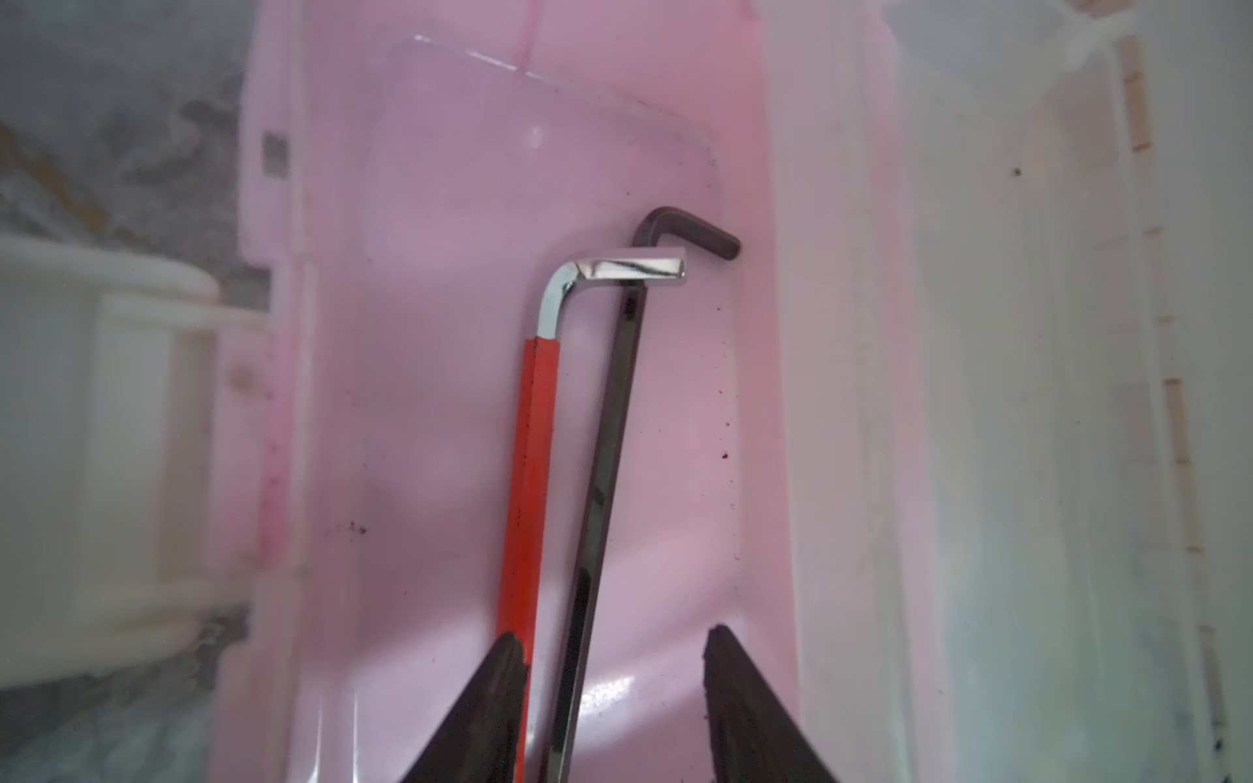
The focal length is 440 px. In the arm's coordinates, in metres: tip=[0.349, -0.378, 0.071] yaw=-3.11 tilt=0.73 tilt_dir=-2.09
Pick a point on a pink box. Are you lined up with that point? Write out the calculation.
Pink box: at (421, 338)
Going straight down, the gripper lands at: (544, 601)
Gap right in the image ≈ -0.039 m
Gap up in the image ≈ 0.075 m
Image right, in the arm's axes = (cos(yaw), sin(yaw)) = (cos(-3.11), sin(-3.11)) = (-1.000, -0.032)
Image up, in the arm's axes = (-sin(yaw), cos(yaw)) = (0.032, -1.000)
Move = gap right * image right + gap up * image up = -0.039 * (-1.000, -0.032) + 0.075 * (0.032, -1.000) = (0.041, -0.074) m
Goal = tip + move = (0.349, -0.378) + (0.041, -0.074) = (0.390, -0.452) m
Length of the move = sqrt(0.041^2 + (-0.074)^2) = 0.085 m
Lined up (within 0.02 m)? 0.085 >= 0.02, so no
